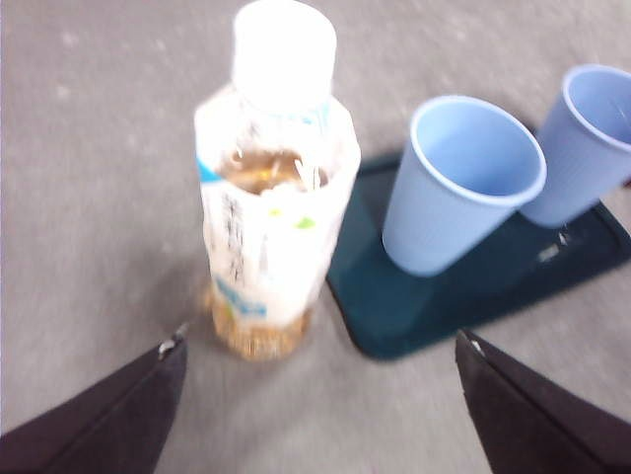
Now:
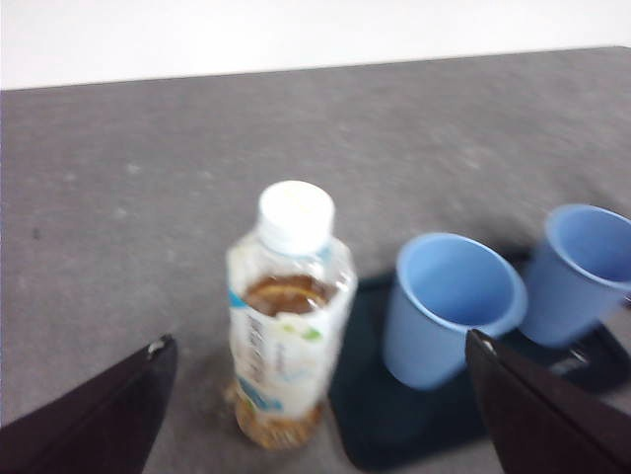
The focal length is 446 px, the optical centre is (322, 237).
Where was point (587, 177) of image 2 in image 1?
[577, 50]
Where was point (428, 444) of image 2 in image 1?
[433, 324]
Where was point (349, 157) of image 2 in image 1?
hidden
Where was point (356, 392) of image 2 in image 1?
[357, 278]
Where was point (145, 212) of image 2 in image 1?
[92, 91]
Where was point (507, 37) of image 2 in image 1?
out of view
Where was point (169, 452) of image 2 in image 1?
hidden
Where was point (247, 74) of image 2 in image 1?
out of view
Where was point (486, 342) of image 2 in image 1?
on the gripper
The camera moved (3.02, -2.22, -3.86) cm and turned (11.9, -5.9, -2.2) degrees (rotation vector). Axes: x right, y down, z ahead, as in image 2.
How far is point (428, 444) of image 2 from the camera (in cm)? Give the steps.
Same point in image 1: (433, 324)
Lens distortion: small
Corrected for the turn = (433, 324) rotated by (-11.9, 5.9, 2.2) degrees = (487, 436)
Shift in x = 487 - 428 = 59 px
Pixels from centre = 487 - 322 = 165 px
Depth = (focal length × move right - pixels from centre × move ahead) / shift = (446 × 3.02 - 165 × (-3.86)) / 59 = (1346.92 - (-636.9)) / 59 = 1983.82 / 59 = 33.6 cm
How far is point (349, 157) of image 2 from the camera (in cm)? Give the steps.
Same point in image 1: hidden, so can't triangulate
Depth ≈ 56.7 cm
